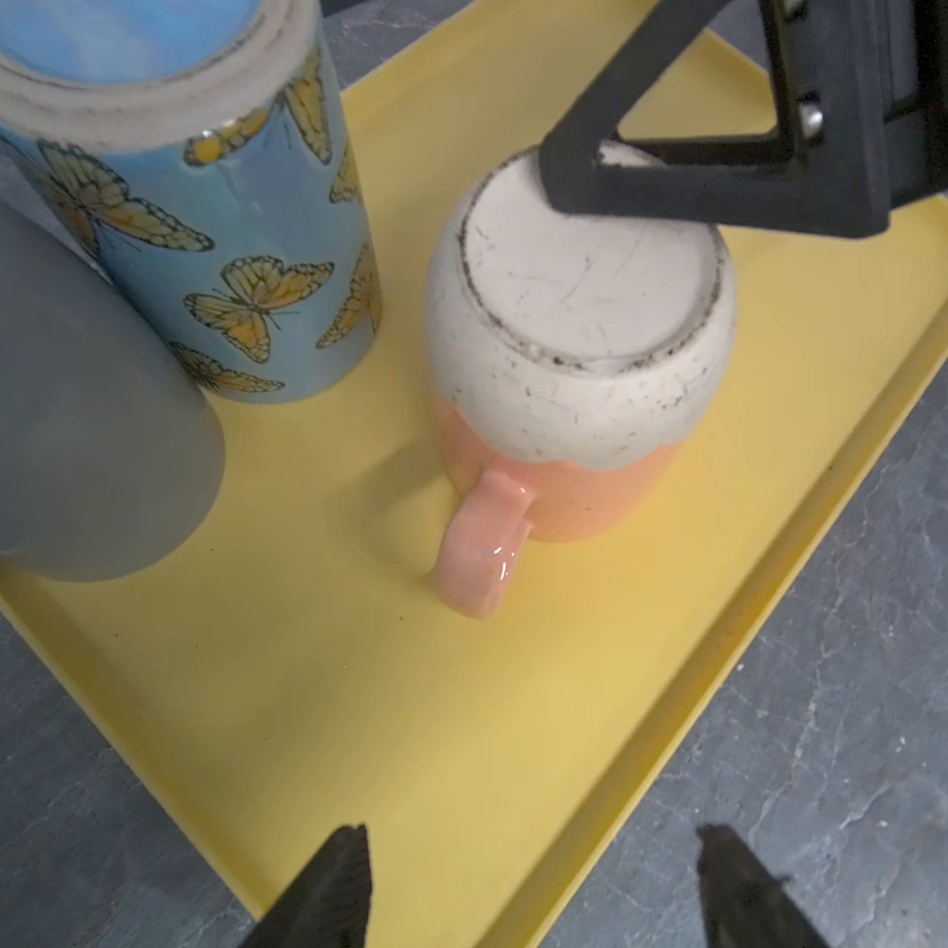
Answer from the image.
Q: Which way should the yellow tray at column 293, row 695 be pushed to move it toward the nearest side edge of the photo, left or right?
A: Left
Q: Turned upside down by a half turn, would the image show the yellow tray at column 293, row 695 in its left half?
A: No
Q: If the photo were flipped horizontally, which side would the butterfly mug at column 192, row 169 be on, right or left?
A: Right
Q: To grab the butterfly mug at column 192, row 169 from the side while staying clear of the cream-and-peach mug at column 580, row 310, approach from its left or right side, camera's view?
A: Left
